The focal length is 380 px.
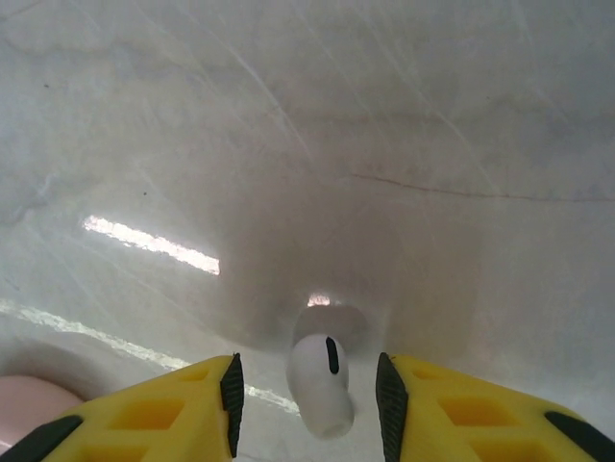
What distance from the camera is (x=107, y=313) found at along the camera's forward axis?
0.10m

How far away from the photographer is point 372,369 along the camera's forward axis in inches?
3.88

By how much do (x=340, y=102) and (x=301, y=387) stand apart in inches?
2.52

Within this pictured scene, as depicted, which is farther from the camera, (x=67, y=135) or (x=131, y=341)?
(x=131, y=341)

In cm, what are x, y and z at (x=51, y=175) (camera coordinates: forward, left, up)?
(9.0, 6.0, 1.4)

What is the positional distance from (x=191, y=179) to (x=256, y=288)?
0.100 feet

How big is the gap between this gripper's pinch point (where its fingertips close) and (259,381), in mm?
20

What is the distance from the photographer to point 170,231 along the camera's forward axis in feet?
0.30

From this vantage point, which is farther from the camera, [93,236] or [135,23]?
[93,236]

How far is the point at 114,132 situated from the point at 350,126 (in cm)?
5.2

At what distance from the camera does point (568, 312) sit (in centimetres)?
8.4

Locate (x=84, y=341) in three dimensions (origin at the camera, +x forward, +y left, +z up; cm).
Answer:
(11.0, 6.4, -3.2)

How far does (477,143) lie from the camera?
73 millimetres

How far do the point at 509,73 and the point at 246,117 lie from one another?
0.05m

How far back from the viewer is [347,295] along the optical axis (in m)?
0.09

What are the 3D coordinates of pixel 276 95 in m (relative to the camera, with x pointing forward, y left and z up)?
(0.075, 0.005, 0.027)

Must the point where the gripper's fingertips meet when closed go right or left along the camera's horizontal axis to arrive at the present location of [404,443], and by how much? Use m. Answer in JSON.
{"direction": "right", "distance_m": 0.017}

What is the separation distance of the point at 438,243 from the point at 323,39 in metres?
0.05

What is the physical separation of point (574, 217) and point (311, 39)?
0.06 meters

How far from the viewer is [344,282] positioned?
3.53 inches

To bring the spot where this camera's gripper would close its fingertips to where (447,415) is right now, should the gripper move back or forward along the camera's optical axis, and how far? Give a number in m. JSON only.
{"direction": "back", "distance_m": 0.026}

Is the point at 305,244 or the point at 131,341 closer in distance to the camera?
the point at 305,244

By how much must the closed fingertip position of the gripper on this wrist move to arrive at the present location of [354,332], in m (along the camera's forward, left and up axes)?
(0.002, -0.011, 0.010)

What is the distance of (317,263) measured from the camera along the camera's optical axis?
0.09 meters

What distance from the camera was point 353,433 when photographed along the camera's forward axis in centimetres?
10.9
